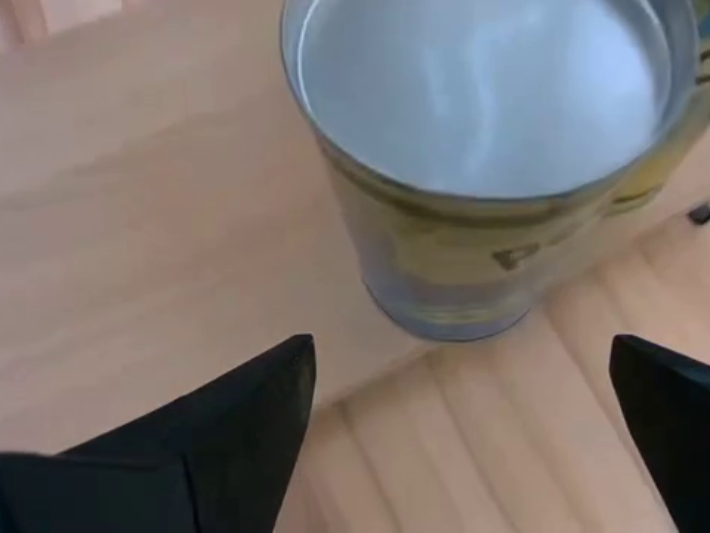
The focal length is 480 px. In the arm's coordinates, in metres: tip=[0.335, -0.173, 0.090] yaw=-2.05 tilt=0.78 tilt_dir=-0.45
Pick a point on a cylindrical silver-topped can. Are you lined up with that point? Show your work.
Cylindrical silver-topped can: pixel (512, 74)
Where the gripper would land if it went straight down: (454, 409)
Offset right in the image ≈ 0.005 m
Offset up in the image ≈ 0.036 m
Image right, in the arm's axes = (cos(yaw), sin(yaw)) = (cos(-2.05), sin(-2.05)) = (-0.461, -0.887)
Image up, in the arm's axes = (-sin(yaw), cos(yaw)) = (0.887, -0.461)
Move = offset right × image right + offset up × image up = 0.005 × (-0.461, -0.887) + 0.036 × (0.887, -0.461) = (0.030, -0.021) m
New position = tip + move = (0.335, -0.173) + (0.030, -0.021) = (0.365, -0.194) m
Distance to move = √(0.030² + (-0.021)²) = 0.037 m
Lined up (within 0.02 m)? 0.037 ≥ 0.02, so no
